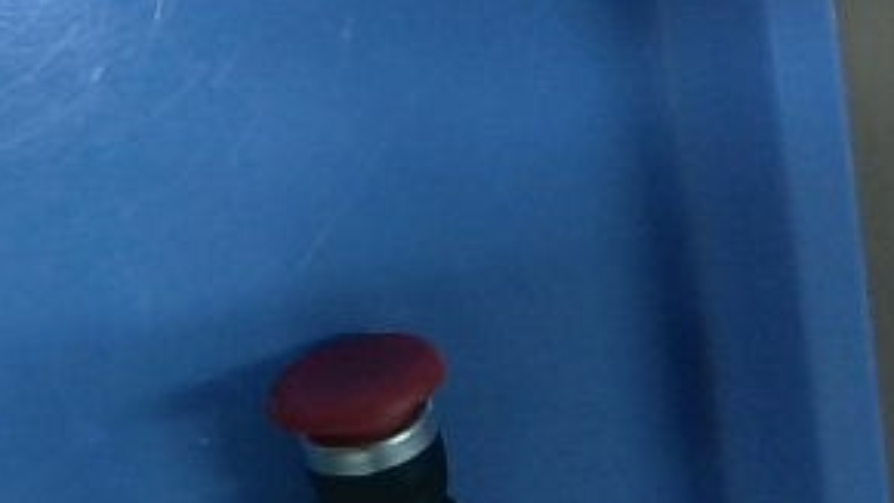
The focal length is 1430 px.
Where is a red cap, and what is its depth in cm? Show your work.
Pixel: (349, 393)
Endpoints: (272, 390), (433, 390)
Size in pixels = 433 - 272 = 161 px
Actual size ≈ 3.4 cm
Depth = focal length · actual size / size in pixels = 1430 · 3.4 / 161 = 30.2 cm
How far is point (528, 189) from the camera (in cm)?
31.6
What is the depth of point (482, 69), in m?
0.31
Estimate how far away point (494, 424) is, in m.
0.33
